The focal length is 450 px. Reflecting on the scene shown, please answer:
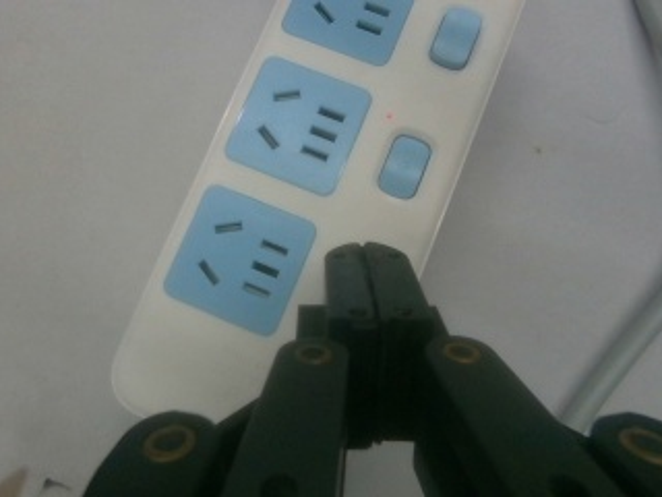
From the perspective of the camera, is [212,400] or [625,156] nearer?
[212,400]

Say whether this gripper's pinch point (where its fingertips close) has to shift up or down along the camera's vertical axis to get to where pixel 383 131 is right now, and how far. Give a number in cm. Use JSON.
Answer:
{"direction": "up", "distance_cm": 4.0}

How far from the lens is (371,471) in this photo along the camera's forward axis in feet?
0.487

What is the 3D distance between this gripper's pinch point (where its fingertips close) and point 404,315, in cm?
3.6

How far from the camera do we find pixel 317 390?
2.44 inches

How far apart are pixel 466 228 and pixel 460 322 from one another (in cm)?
3.2

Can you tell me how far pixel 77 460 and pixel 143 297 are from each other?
0.069 m

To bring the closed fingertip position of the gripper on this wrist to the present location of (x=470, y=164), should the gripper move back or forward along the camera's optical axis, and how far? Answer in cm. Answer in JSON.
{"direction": "forward", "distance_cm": 4.7}

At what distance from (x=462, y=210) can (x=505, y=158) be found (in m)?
0.025

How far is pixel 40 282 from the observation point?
0.153 m

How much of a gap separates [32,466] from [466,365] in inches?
6.01

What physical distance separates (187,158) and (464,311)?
0.110 m

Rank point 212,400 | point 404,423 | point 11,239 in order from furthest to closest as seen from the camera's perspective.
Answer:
1. point 11,239
2. point 212,400
3. point 404,423

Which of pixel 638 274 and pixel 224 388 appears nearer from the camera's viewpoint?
pixel 224 388

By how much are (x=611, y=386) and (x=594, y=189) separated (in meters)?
0.067

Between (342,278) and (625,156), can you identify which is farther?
(625,156)

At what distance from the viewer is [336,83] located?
5.17 inches

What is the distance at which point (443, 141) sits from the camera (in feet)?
0.426

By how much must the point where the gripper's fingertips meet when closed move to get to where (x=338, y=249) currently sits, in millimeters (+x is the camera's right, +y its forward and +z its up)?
(-5, 9, 6)

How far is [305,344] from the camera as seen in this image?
0.073m

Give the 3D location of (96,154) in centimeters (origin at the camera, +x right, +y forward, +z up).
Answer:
(-8.4, 15.8, 3.4)

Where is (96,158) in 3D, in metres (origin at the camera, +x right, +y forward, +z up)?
(-0.084, 0.158, 0.032)

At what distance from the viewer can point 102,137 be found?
0.159 meters

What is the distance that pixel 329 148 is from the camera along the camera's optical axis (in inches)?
5.08

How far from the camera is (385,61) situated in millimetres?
132

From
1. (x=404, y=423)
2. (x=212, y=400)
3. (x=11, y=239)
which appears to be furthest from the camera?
(x=11, y=239)

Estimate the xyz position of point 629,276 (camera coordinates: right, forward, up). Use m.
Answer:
(0.103, 0.156, -0.010)
